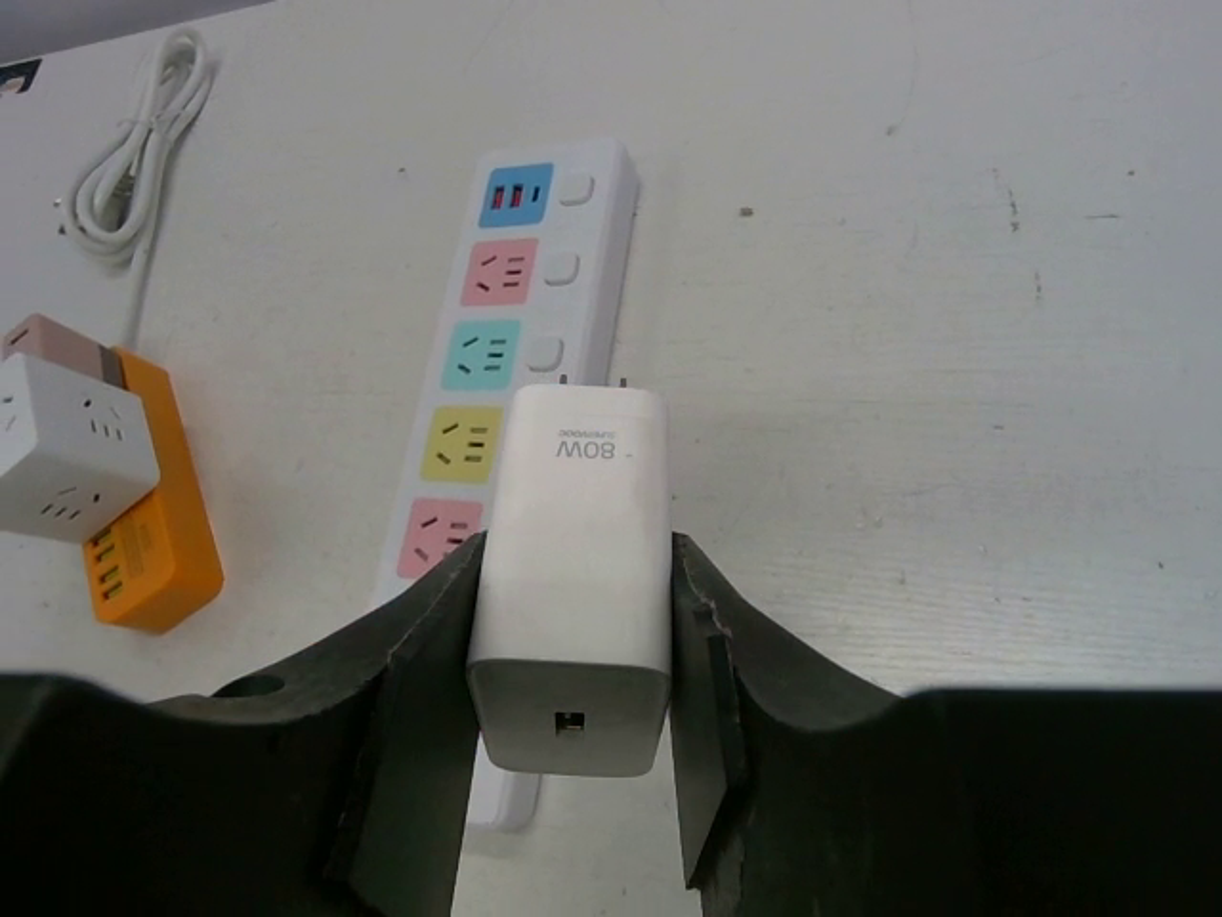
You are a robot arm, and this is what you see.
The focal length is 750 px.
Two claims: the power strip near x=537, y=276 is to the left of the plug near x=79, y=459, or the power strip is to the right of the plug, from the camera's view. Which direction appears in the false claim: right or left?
Left

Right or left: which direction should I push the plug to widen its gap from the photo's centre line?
Left

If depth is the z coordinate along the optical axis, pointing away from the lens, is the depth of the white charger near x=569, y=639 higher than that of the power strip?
No

